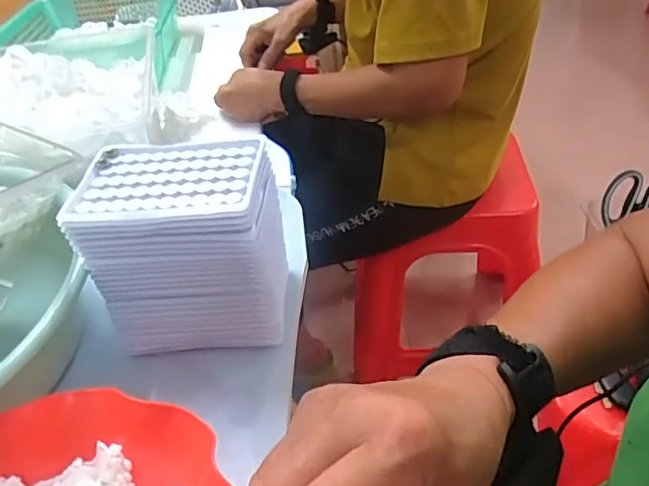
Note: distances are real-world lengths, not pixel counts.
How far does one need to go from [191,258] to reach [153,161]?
88mm

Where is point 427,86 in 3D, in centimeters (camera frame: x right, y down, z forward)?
(12.3, -18.7, 66.0)

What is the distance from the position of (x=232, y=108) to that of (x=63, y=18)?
54.4cm

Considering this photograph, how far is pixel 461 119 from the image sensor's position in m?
0.788

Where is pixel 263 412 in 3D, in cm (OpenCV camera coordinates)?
(-4.5, 12.7, 41.7)

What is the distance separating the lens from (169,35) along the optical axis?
1078 millimetres

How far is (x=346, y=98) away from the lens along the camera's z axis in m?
0.726

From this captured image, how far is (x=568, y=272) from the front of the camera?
34.1cm

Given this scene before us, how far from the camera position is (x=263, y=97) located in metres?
0.787

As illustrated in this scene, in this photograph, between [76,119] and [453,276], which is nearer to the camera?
[76,119]

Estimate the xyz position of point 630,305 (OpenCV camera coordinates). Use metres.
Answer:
(0.182, 0.037, 0.325)

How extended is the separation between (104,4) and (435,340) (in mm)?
1037

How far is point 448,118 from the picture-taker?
76.7 cm

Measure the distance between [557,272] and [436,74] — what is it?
0.379 m

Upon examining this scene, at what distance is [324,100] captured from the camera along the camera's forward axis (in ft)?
2.448

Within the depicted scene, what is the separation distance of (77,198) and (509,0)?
576 mm

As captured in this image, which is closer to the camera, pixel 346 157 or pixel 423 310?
pixel 346 157

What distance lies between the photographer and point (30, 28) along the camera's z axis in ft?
3.608

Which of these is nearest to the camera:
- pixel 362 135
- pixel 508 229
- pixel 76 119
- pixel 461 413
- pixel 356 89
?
pixel 461 413

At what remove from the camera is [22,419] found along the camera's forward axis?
35.8cm

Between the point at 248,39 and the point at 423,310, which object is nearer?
the point at 248,39

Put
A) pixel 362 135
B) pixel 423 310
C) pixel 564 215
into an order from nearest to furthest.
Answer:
pixel 362 135, pixel 423 310, pixel 564 215

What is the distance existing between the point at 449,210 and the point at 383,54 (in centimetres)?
29.5
